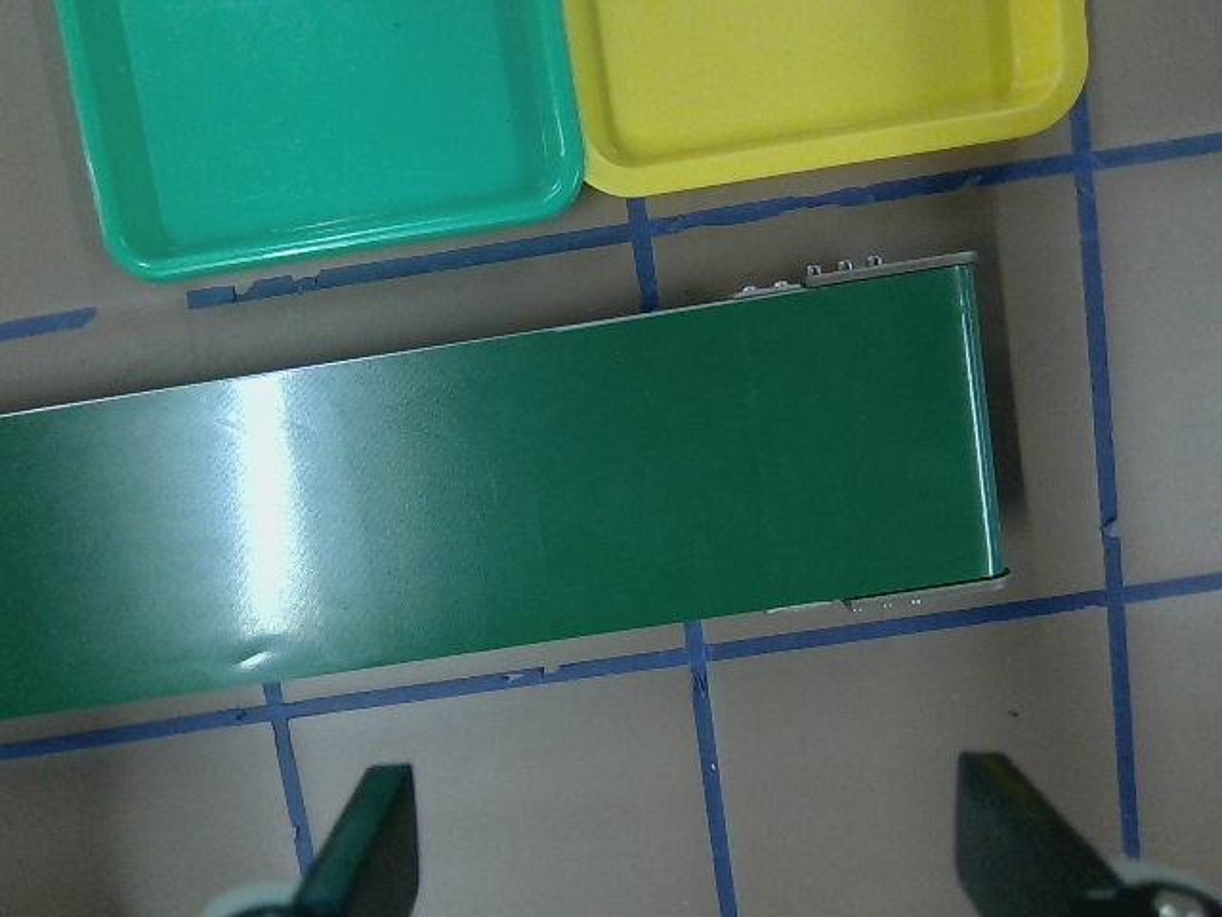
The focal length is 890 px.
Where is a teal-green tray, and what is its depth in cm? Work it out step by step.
Pixel: (260, 132)
Endpoints: (84, 144), (569, 71)
Apparent size = √((569 − 84)² + (144 − 71)²) = 490 px
Actual size ≈ 25.1 cm
Depth = focal length × actual size ÷ apparent size = 890 × 25.1 ÷ 490 = 45.6 cm
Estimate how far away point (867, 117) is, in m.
0.465
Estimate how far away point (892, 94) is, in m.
0.463
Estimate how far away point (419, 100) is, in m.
0.464
